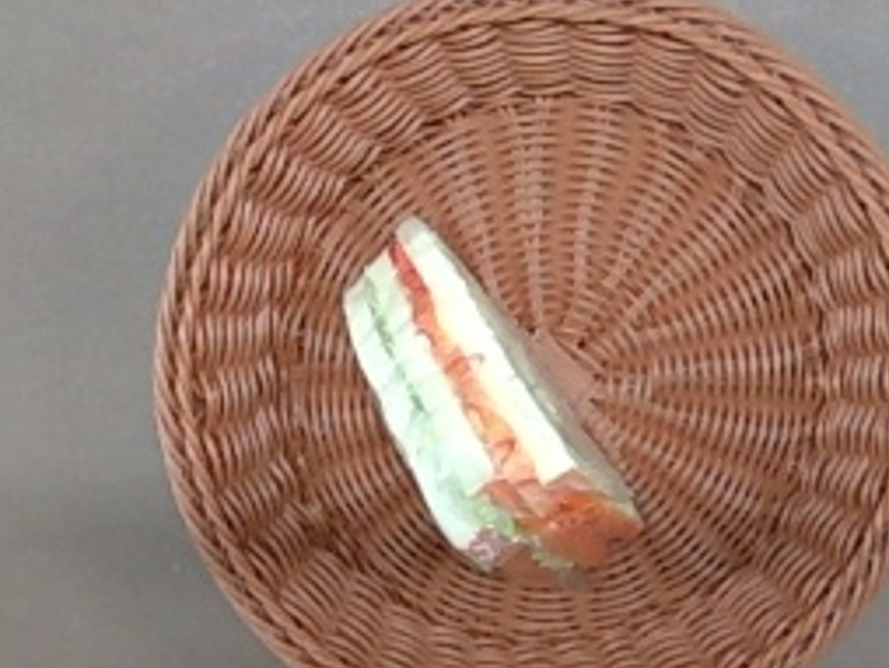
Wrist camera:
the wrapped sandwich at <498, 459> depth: 44.2 centimetres
